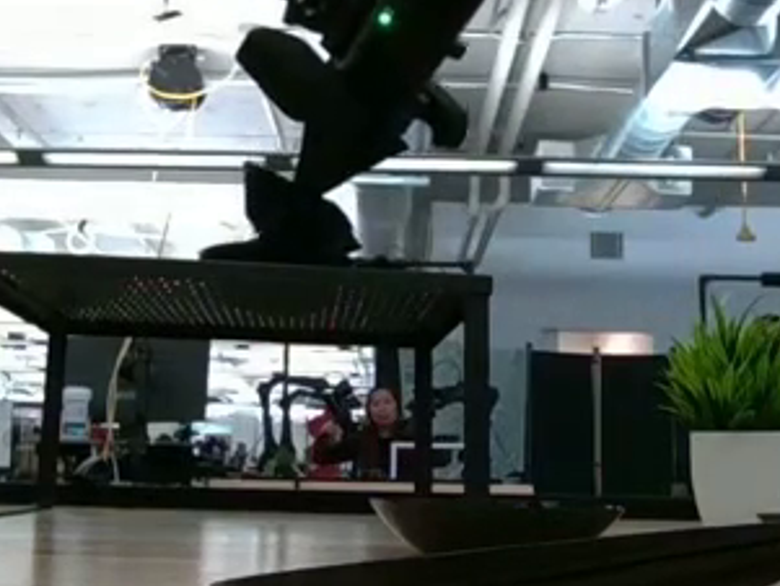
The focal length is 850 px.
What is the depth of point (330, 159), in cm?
54.9
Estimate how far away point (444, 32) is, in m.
0.505
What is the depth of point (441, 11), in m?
0.495
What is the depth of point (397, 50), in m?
0.507
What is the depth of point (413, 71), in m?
0.517
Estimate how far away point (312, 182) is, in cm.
57.1
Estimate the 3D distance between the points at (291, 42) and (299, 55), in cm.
1.4
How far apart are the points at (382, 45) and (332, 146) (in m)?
0.070
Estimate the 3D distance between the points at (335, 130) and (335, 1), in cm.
8.3
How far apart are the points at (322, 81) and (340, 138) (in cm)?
5.1
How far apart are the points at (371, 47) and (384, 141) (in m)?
0.065
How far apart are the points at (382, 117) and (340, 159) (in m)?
0.045
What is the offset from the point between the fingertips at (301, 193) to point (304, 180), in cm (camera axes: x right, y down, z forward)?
0.3, -0.5, -1.7
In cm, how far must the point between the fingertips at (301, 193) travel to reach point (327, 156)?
4.9
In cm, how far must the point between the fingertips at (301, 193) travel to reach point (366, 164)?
5.2
